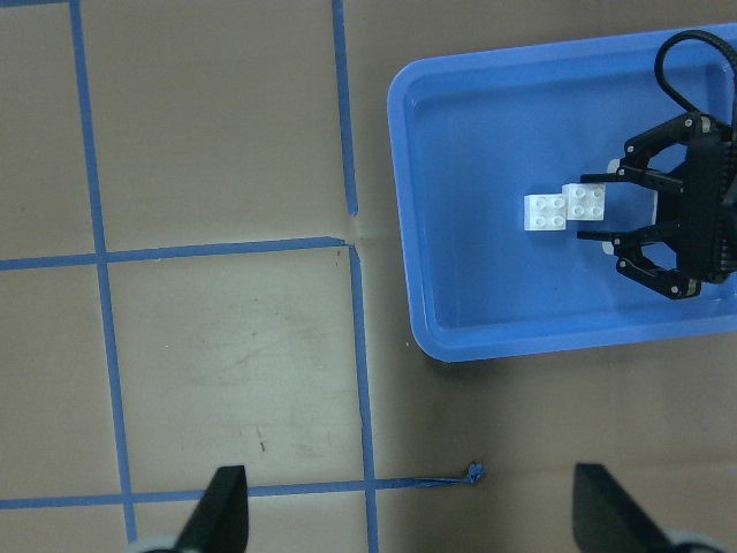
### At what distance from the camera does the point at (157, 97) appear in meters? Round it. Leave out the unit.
0.49

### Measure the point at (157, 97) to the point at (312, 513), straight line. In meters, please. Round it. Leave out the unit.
0.42

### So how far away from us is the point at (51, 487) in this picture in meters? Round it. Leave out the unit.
0.53

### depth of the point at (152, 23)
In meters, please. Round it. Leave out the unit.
0.49

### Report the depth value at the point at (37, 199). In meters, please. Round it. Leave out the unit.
0.50

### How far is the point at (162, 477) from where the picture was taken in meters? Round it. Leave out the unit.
0.53

